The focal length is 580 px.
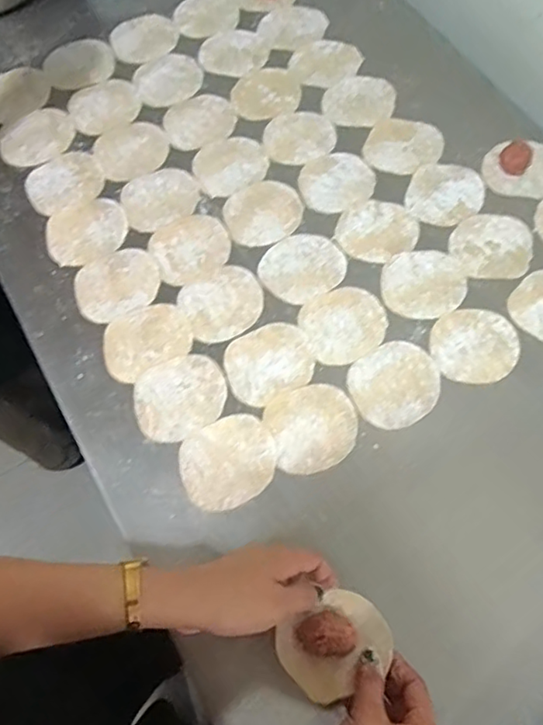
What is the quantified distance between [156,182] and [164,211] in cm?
4.0

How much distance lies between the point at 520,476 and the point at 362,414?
145mm

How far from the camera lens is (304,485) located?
1.632 feet

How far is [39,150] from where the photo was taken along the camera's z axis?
0.64 m

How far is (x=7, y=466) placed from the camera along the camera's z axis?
1.28m

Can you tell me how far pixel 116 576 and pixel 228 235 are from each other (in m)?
0.37

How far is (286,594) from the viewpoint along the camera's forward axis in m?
0.39

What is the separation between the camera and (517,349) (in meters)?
0.55

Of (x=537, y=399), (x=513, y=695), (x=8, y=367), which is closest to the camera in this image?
(x=513, y=695)

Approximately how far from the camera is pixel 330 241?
1.953 ft

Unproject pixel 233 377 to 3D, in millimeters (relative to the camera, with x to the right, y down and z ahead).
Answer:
(-36, 14, 539)

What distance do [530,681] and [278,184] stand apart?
513 millimetres

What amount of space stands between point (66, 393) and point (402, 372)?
0.31 metres

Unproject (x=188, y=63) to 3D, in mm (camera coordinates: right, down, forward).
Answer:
(-100, -359, 692)

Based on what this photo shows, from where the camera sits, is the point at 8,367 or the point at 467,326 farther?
the point at 8,367

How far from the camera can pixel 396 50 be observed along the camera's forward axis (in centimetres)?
70.1

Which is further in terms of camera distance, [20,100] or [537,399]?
[20,100]

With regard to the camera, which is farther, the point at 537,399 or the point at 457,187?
the point at 457,187

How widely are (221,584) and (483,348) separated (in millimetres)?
329

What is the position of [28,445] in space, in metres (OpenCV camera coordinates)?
(-0.457, 0.157, 1.086)

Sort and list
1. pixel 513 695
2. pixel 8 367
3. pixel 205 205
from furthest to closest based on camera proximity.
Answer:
1. pixel 8 367
2. pixel 205 205
3. pixel 513 695

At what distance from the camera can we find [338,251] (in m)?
0.59

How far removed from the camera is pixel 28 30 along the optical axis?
0.71 meters
